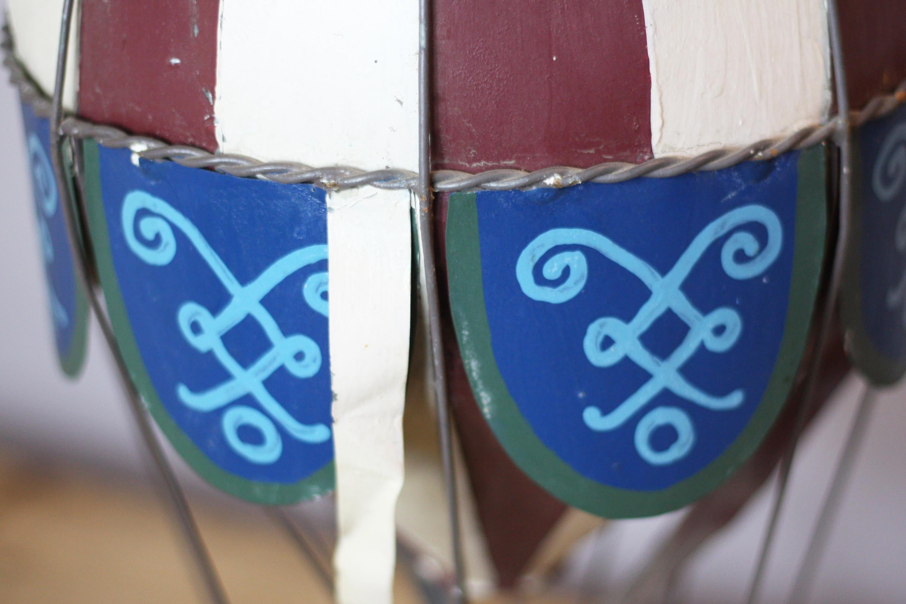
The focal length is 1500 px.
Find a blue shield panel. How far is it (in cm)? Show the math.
Pixel: (638, 324)
Opposite edges: (479, 405), (825, 225)
Size in the image = sqrt((825 - 479)^2 + (405 - 225)^2) = 390 px
Real size: about 5.6 cm
Depth = focal length * real size / size in the image = 1500 * 5.6 / 390 = 21.5 cm
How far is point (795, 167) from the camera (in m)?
0.213
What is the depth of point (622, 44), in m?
0.204
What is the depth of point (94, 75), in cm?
22.3
